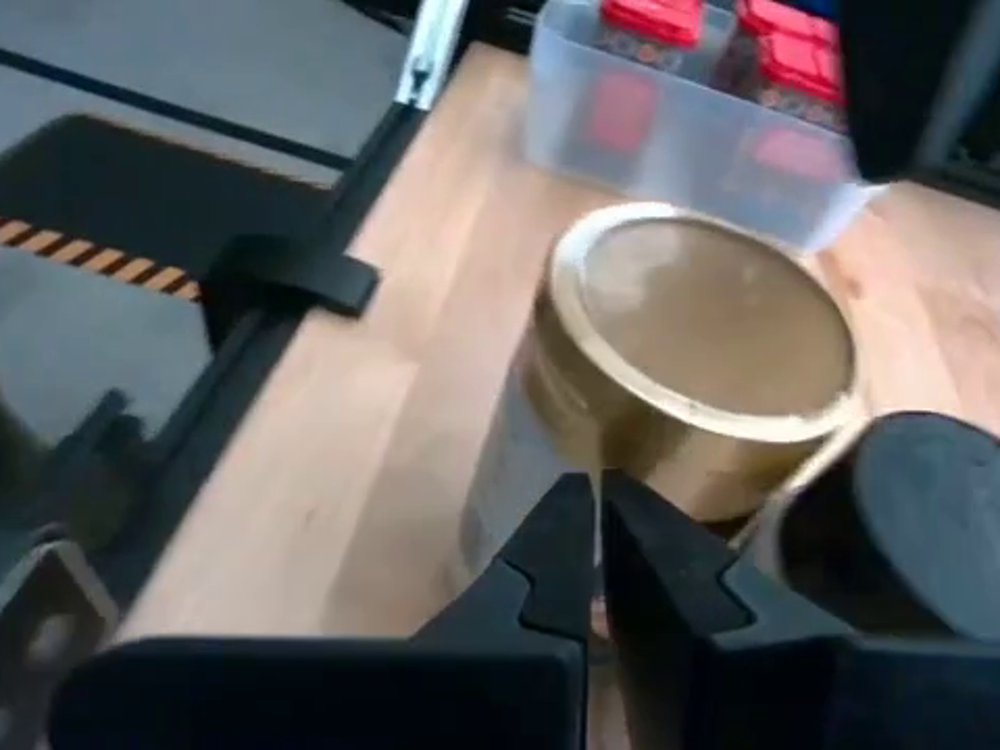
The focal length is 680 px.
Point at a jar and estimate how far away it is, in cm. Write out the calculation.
Position in the image: (723, 367)
Edges: (511, 371), (797, 466)
Apparent size = sqrt((797 - 511)**2 + (466 - 371)**2) = 301 px
Physical size ~ 5.2 cm
Distance from the camera = focal length * physical size / apparent size = 680 * 5.2 / 301 = 11.7 cm
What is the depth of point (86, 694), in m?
0.036
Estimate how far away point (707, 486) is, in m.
0.111
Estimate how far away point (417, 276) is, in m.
0.272
